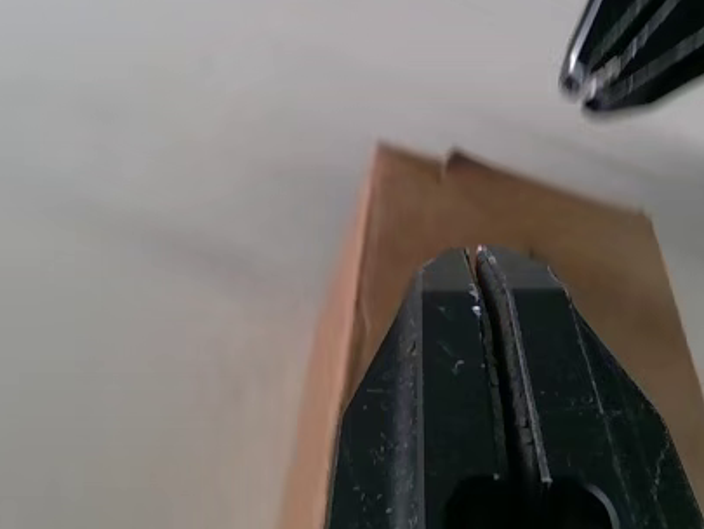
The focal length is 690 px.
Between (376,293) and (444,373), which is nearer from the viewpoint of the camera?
(444,373)

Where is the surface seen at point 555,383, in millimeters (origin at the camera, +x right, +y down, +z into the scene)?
(19, 11, 64)

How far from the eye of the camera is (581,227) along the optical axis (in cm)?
12.6

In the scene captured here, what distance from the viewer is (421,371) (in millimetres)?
66

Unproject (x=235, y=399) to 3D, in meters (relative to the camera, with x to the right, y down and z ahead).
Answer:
(-0.027, 0.031, 0.163)

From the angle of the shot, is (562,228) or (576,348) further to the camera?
(562,228)

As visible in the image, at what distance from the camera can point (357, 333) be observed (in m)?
0.09

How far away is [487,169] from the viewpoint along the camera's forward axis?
0.13m

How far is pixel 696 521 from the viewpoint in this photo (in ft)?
0.18

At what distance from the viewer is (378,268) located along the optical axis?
10.8 cm

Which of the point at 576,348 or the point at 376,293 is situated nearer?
the point at 576,348

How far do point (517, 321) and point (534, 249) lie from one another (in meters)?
0.05

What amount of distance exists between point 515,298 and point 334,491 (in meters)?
0.03

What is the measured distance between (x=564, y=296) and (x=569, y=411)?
0.051 feet

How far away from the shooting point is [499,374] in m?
0.07

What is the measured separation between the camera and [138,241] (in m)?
0.18

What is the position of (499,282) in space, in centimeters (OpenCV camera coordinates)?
(1.7, 0.2, 7.7)

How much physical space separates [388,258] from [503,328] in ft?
0.14

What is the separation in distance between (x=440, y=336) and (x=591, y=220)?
0.229ft

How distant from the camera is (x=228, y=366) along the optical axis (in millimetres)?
167
